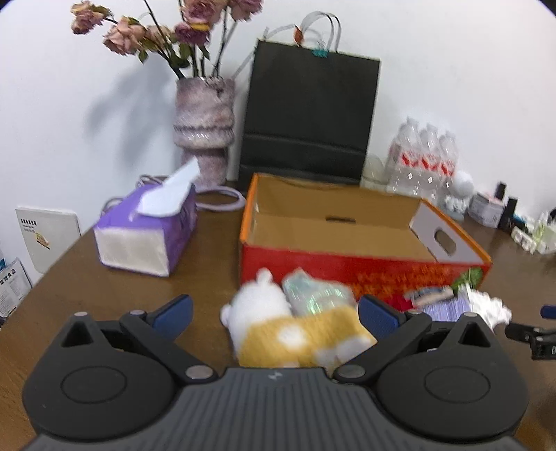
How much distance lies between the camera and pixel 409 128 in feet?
1.79

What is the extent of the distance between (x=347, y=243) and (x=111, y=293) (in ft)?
1.15

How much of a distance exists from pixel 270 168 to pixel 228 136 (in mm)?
112

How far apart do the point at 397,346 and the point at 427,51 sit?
734 mm

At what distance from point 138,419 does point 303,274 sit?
0.693 feet

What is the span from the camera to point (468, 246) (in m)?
0.32

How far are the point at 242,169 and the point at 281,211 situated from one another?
0.13 m

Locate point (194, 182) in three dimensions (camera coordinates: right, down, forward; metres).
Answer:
(-0.176, -0.109, 0.531)

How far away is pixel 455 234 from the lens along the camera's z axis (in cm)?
35.0

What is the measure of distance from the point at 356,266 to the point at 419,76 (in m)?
0.58

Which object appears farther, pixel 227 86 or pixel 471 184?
pixel 471 184

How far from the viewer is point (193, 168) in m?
0.34

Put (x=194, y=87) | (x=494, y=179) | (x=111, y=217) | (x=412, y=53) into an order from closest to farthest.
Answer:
(x=111, y=217)
(x=194, y=87)
(x=412, y=53)
(x=494, y=179)

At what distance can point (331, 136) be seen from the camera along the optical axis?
1.597 ft

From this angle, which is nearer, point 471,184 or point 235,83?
point 235,83

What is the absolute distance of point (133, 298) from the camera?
0.817ft

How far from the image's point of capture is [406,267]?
251mm

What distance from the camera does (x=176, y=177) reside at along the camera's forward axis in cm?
34.5

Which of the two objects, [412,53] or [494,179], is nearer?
[412,53]

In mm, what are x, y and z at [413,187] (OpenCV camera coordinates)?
(363, -120, 612)

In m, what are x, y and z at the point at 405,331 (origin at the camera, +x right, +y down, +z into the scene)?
(0.045, 0.035, 0.079)

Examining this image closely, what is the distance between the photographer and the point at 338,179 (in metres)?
0.53

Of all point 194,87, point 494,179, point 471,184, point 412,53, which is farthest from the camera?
point 494,179
